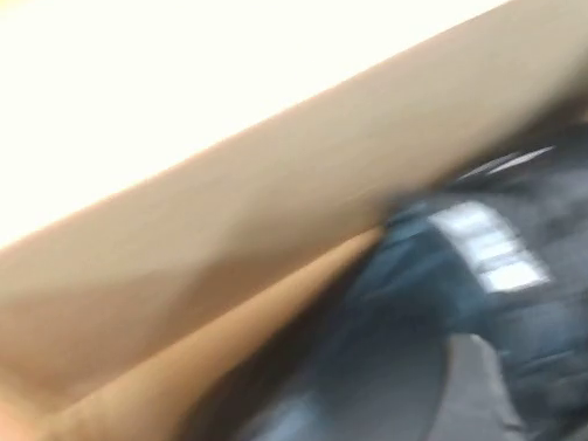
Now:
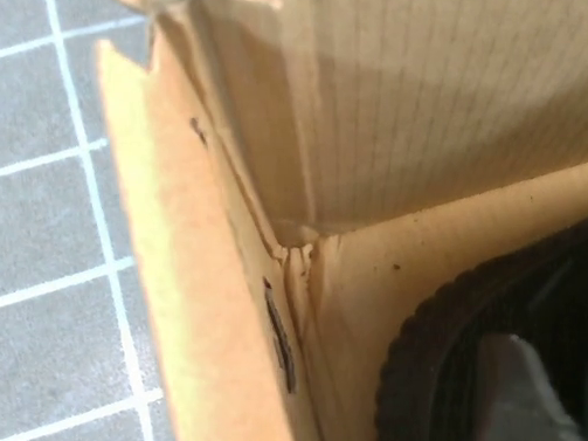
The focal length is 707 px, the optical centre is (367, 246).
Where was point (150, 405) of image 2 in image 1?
out of view
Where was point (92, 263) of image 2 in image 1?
out of view
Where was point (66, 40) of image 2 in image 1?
out of view
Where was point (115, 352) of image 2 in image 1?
out of view
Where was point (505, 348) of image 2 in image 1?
on the gripper
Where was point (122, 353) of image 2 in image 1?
out of view
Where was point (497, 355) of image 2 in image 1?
on the gripper
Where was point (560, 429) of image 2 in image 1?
on the gripper
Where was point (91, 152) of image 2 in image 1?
out of view
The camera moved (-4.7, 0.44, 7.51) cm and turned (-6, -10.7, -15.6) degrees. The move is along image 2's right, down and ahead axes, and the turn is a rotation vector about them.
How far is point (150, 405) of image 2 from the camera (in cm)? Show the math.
Same point in image 1: out of view, so can't triangulate
Depth by eye ≈ 20.9 cm
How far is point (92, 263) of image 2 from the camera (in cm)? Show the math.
Same point in image 1: out of view, so can't triangulate
Depth by eye ≈ 22.1 cm
